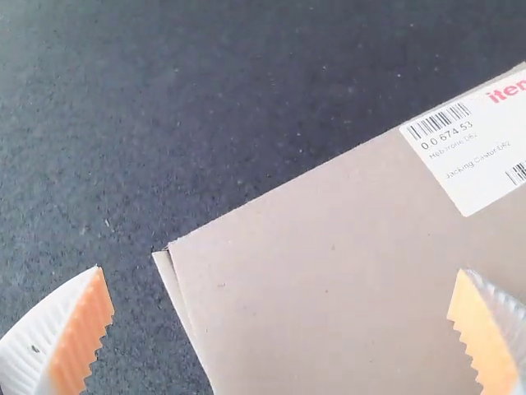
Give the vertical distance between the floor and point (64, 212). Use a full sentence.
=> Point (64, 212) is 0.0 inches above the floor.
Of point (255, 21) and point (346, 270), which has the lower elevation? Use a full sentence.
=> The one that's lower is point (255, 21).
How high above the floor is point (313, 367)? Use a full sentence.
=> Point (313, 367) is 3.5 inches above the floor.
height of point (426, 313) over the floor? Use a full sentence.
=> Relative to the floor, the height of point (426, 313) is 3.4 inches.
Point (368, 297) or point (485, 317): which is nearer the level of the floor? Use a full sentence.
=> Of point (368, 297) and point (485, 317), point (368, 297) is lower.
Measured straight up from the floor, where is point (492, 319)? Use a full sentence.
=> Measured up from the floor, point (492, 319) is at 4.9 inches.
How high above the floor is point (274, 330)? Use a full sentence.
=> Relative to the floor, the height of point (274, 330) is 3.4 inches.
